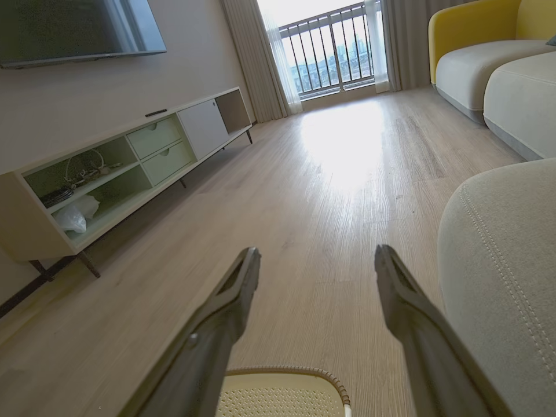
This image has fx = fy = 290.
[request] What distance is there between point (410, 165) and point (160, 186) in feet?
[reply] 4.3
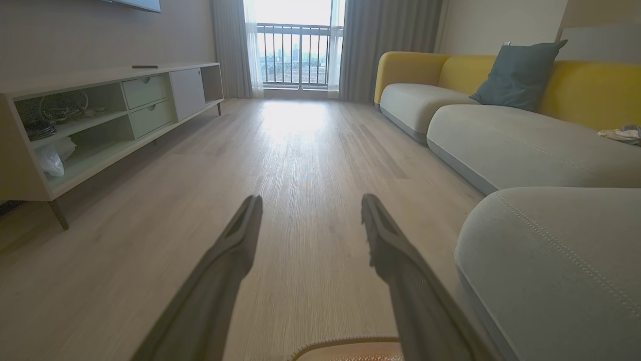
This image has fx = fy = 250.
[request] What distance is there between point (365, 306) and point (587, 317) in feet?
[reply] 1.5
